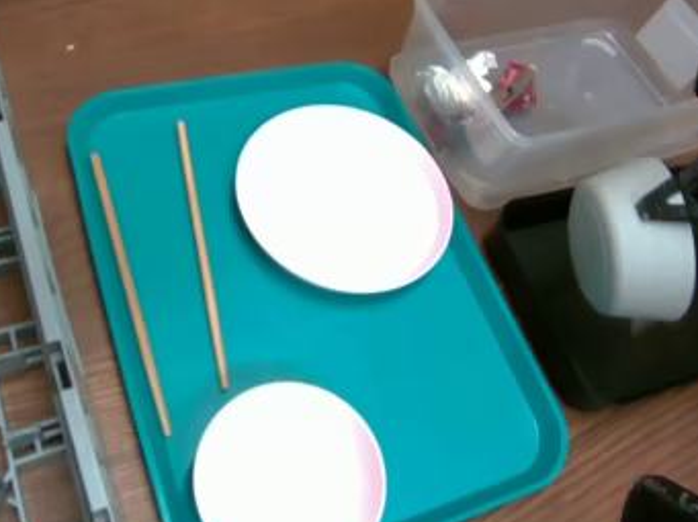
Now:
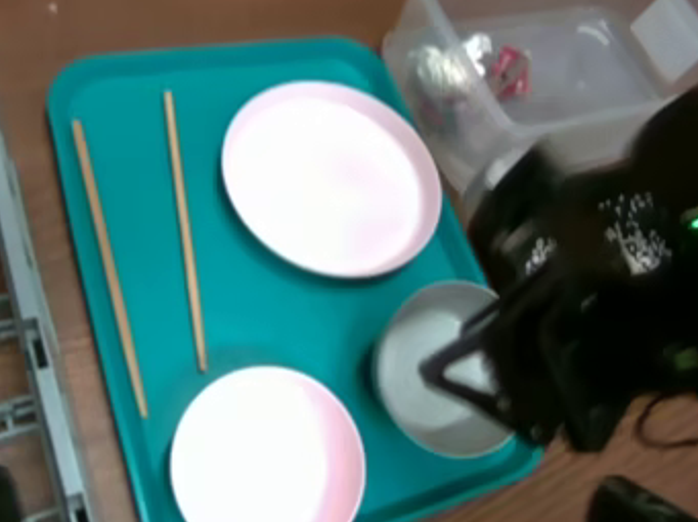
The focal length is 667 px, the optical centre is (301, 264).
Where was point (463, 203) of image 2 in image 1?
[476, 217]
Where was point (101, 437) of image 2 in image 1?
[126, 456]
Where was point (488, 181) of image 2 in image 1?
[499, 193]
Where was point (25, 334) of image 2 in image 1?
[50, 357]
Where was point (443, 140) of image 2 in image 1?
[452, 155]
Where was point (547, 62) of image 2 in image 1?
[554, 75]
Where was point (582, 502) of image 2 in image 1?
[616, 506]
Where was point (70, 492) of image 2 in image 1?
[95, 509]
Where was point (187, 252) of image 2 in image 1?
[205, 275]
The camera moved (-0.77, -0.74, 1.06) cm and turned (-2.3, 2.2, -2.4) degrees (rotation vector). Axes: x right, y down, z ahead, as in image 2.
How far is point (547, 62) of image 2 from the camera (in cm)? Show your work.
In image 1: (554, 75)
Lens distortion: small
With the camera's turn undone = (554, 75) rotated by (2.3, -2.2, 2.4) degrees = (536, 59)
Parallax in x = 536 − 547 = -11 px
Pixels from centre = 536 − 301 = 235 px
Depth = (focal length × move right − pixels from centre × move ahead) / parallax = (667 × (-0.77) − 235 × 1.06) / (-11) = (-513.59 − 249.1) / (-11) = -762.69 / (-11) = 69.3 cm
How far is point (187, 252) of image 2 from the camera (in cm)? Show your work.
In image 1: (205, 275)
Lens distortion: small
With the camera's turn undone = (205, 275) rotated by (2.3, -2.2, 2.4) degrees = (179, 244)
Parallax in x = 179 − 187 = -8 px, too small to triangulate
Depth ≈ 49.8 cm
